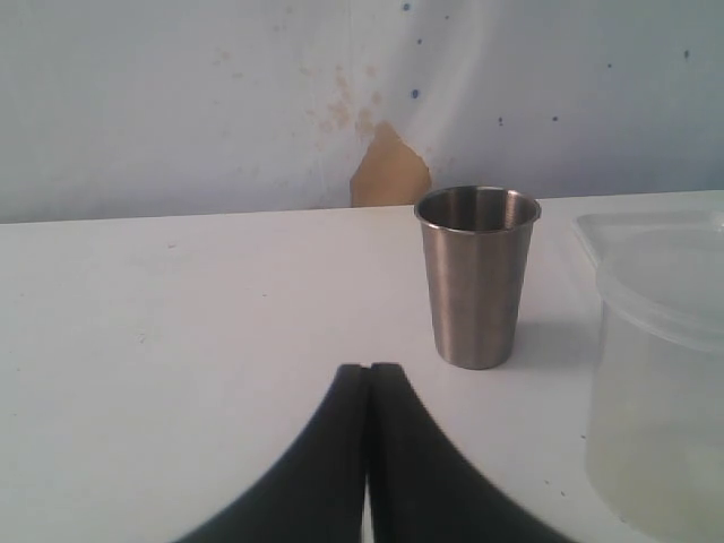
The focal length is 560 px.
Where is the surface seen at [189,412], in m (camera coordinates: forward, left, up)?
(0.390, 0.119, -0.115)

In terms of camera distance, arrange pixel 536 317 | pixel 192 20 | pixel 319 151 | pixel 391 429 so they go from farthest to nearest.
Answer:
pixel 319 151
pixel 192 20
pixel 536 317
pixel 391 429

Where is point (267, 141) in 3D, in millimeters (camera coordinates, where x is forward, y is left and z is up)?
(724, 121, 136)

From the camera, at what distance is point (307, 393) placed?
40.3 cm

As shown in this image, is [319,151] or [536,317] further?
[319,151]

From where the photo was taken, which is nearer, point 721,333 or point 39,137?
point 721,333

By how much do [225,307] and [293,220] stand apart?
0.211 metres

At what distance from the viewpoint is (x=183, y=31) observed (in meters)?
0.664

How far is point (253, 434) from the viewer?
1.206 ft

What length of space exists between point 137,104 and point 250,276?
298 millimetres

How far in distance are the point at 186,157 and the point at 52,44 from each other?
0.643ft

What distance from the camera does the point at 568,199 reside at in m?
0.723

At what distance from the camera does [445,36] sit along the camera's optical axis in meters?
0.669

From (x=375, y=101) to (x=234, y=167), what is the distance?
205mm

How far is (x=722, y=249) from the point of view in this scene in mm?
261

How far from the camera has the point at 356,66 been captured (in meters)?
0.683

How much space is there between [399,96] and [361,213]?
154 millimetres

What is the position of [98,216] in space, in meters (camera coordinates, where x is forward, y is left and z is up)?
(0.770, 0.359, 0.041)

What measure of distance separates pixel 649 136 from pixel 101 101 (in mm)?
697

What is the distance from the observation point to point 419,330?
0.467m

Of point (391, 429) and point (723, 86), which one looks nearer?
point (391, 429)

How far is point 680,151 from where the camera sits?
0.733 metres

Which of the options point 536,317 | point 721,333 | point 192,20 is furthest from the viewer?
point 192,20
